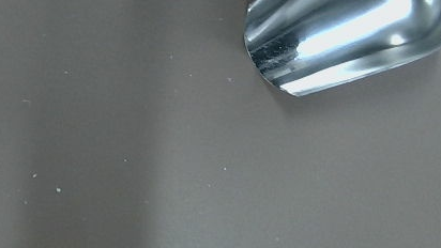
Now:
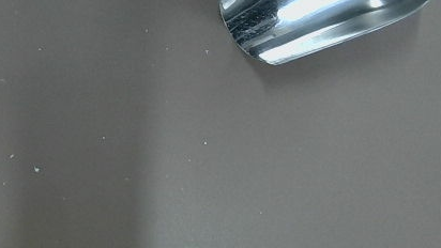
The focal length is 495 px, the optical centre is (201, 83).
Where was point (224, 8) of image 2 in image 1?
[248, 39]
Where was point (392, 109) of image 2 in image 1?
[409, 143]
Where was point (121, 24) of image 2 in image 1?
[147, 49]
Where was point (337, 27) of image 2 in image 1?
[358, 62]
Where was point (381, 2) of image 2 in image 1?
[402, 39]
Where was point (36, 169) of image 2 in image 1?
[58, 189]
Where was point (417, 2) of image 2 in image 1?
[440, 41]
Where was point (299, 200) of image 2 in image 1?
[315, 229]
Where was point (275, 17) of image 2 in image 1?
[298, 49]
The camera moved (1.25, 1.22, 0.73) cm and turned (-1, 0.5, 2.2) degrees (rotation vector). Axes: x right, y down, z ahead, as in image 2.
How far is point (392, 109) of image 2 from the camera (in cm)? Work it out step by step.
In image 1: (409, 143)
Lens distortion: small
Corrected for the turn = (409, 143) rotated by (1, -0.5, -2.2) degrees = (406, 126)
Parallax in y = 126 - 109 = 17 px
Pixels from centre = 126 - 83 = 43 px
Depth = (focal length × move down - pixels from centre × move ahead) / parallax = (495 × 1.22 - 43 × 0.73) / 17 = (603.9 - 31.39) / 17 = 572.51 / 17 = 33.7 cm
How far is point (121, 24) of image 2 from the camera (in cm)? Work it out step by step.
In image 1: (147, 49)
Lens distortion: small
Corrected for the turn = (147, 49) rotated by (1, -0.5, -2.2) degrees = (141, 42)
Parallax in x = 141 - 121 = 20 px
Pixels from centre = 141 - 201 = -60 px
Depth = (focal length × move right - pixels from centre × move ahead) / parallax = (495 × 1.25 - (-60) × 0.73) / 20 = (618.75 - (-43.8)) / 20 = 662.55 / 20 = 33.1 cm
